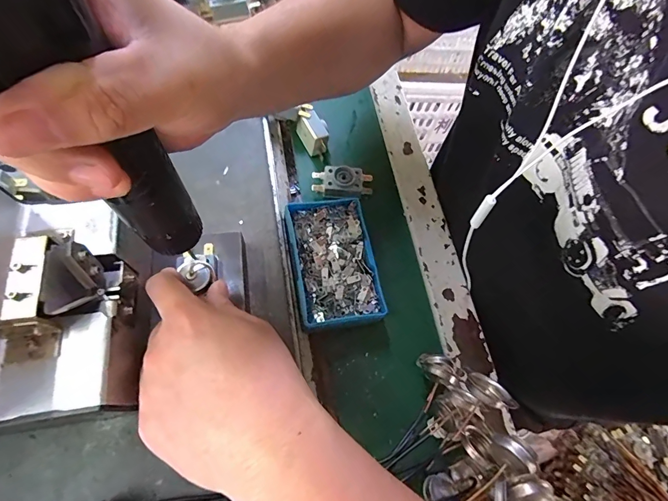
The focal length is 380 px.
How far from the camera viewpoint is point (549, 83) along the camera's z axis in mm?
233

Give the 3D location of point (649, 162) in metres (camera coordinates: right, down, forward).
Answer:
(0.156, -0.044, 0.187)

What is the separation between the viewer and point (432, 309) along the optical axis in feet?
1.126

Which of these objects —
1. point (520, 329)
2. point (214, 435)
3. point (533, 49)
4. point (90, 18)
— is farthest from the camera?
point (520, 329)

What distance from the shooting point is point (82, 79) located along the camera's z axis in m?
0.105

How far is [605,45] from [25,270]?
1.069 feet

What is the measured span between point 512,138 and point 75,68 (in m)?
0.253

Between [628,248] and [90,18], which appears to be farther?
[628,248]

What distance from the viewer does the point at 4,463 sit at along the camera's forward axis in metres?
0.244

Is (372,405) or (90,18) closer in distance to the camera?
(90,18)

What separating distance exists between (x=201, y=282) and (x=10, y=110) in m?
0.175

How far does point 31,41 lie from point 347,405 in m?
0.291

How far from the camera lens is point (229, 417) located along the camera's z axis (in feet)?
0.565

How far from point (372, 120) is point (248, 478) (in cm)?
36.3

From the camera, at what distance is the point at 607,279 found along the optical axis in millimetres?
220

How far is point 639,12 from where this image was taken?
18.6 centimetres

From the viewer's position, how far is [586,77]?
21.7 cm

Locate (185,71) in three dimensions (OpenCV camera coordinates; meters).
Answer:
(-0.052, -0.062, 0.131)

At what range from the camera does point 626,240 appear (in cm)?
20.5

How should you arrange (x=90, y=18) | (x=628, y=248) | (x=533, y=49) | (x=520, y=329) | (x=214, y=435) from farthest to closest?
1. (x=520, y=329)
2. (x=533, y=49)
3. (x=628, y=248)
4. (x=214, y=435)
5. (x=90, y=18)

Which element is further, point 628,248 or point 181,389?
point 628,248

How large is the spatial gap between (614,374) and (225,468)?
0.233 m

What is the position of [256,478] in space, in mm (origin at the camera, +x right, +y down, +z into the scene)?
(-33, 98, 162)
